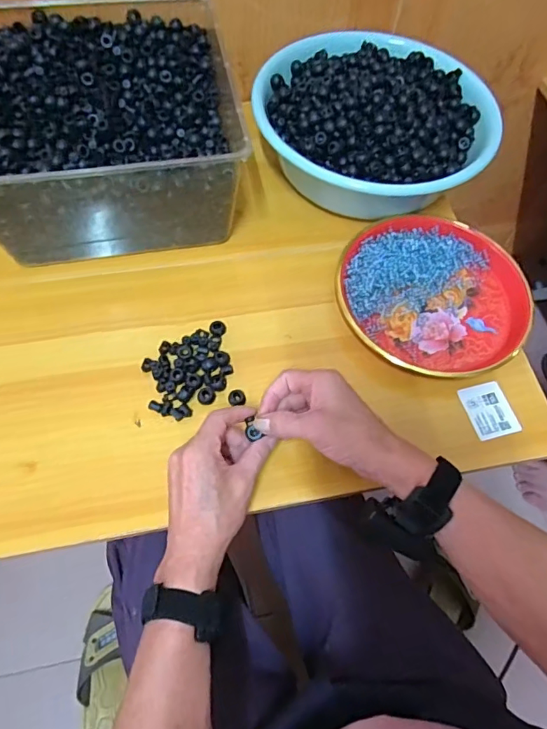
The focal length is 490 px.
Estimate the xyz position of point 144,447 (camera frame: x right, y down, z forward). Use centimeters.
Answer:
(-12.7, 8.2, 48.7)

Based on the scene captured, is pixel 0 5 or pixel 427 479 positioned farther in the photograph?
pixel 0 5

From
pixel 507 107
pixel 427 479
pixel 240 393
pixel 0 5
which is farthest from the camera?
pixel 507 107

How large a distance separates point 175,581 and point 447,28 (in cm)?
76.0

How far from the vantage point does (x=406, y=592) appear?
543mm

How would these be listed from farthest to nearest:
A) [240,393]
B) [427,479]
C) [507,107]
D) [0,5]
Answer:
[507,107]
[0,5]
[240,393]
[427,479]

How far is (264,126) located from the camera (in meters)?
0.567

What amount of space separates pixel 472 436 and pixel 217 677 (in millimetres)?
344

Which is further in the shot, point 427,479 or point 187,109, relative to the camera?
point 187,109

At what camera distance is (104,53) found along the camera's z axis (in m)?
0.574

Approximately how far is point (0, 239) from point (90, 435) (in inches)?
9.13

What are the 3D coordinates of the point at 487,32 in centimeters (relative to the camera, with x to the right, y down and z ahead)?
(30.5, -47.4, 70.4)

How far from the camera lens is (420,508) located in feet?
1.310

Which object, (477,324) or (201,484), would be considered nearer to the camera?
(201,484)

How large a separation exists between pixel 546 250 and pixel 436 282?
2.596 ft

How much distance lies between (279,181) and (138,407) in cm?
35.2

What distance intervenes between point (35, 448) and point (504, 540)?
42.1 cm

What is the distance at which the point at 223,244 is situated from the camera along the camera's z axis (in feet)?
1.998

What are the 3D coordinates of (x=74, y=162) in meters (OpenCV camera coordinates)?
(-0.219, -0.222, 0.542)

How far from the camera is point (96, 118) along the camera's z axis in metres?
0.569

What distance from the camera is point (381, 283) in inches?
22.01

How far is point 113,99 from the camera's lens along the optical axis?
577mm

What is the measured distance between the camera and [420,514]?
1.320 ft
